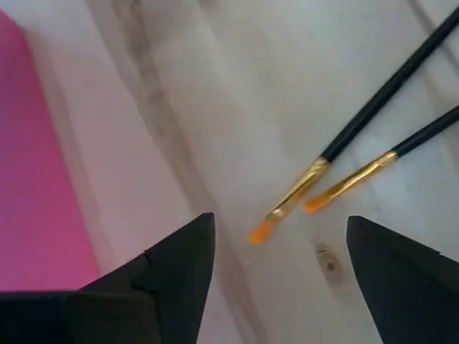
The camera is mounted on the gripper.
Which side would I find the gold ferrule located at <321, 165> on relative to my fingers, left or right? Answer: right
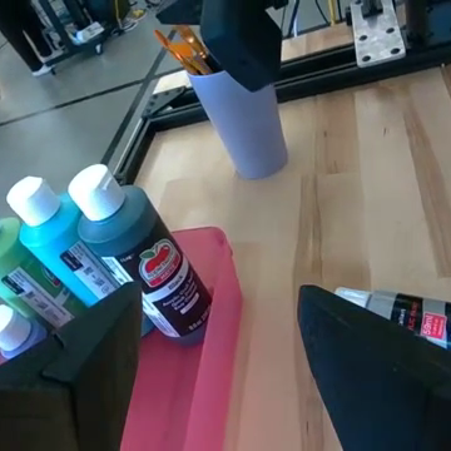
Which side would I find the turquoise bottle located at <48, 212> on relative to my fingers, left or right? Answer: left
